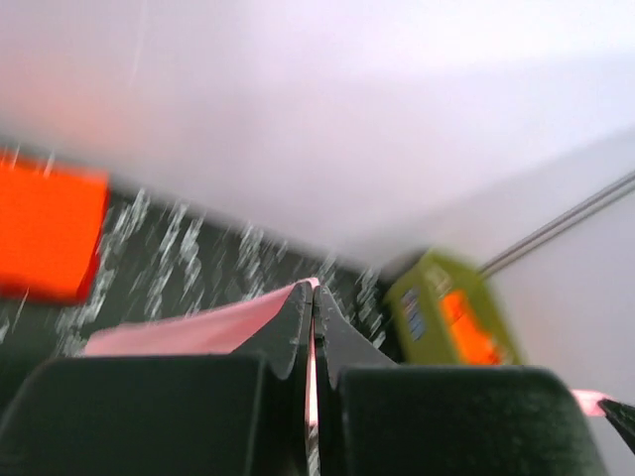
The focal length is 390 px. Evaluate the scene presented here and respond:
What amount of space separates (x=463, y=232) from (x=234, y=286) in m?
0.584

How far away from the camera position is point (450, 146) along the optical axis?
742mm

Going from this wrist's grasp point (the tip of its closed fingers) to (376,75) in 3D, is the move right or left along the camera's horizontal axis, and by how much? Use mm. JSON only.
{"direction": "right", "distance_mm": 93}

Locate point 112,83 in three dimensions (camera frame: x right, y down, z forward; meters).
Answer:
(-0.314, -0.240, 0.582)

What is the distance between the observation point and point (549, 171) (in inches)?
32.37

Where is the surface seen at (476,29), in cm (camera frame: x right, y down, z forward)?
(23.3, -31.4, 56.5)

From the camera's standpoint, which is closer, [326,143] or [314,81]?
[314,81]

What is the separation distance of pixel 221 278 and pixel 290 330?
683 millimetres

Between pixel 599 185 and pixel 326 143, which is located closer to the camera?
pixel 326 143

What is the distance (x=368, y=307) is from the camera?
958 mm

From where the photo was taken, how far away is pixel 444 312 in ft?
2.756

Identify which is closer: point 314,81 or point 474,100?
point 314,81

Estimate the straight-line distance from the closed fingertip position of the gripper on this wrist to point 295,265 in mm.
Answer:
743

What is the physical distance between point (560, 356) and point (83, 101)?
1.080m

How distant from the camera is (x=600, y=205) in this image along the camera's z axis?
2.908 feet

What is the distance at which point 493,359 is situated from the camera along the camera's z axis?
3.059 feet

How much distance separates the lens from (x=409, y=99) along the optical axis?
652mm

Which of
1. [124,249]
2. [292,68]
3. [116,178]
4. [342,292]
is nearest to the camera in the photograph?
[292,68]

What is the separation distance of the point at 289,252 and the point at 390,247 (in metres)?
0.270

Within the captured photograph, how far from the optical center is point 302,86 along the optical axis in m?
0.615

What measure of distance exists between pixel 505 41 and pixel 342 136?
0.292 metres

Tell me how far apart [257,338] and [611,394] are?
0.969 meters

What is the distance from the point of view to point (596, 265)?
868mm

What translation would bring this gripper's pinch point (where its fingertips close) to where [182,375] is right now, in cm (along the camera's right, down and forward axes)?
(-1.0, -0.8, -11.6)

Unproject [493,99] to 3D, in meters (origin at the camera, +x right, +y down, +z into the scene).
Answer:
(0.303, -0.246, 0.666)

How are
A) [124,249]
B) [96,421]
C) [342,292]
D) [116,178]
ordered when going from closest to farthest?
1. [96,421]
2. [124,249]
3. [116,178]
4. [342,292]

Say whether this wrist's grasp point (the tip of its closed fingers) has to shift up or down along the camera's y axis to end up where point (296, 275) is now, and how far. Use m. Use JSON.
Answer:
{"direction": "down", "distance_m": 0.056}
